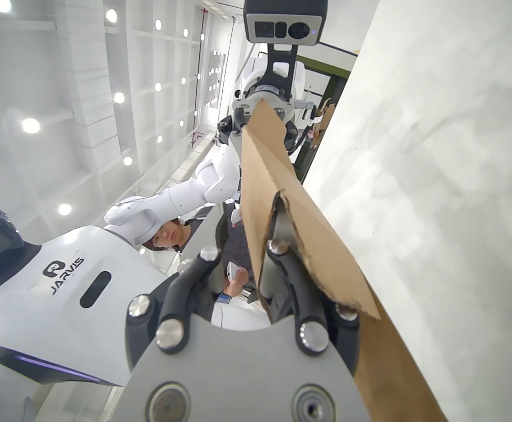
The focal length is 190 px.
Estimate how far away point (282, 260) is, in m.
0.080
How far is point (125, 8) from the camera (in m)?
3.590
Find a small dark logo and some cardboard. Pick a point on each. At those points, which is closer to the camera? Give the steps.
Small dark logo: at (56, 265), depth ≈ 31.1 cm
Cardboard: at (269, 178), depth ≈ 10.4 cm
Compare the depths: 10.4 < 31.1
Closer to the camera: cardboard
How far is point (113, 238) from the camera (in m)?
0.417
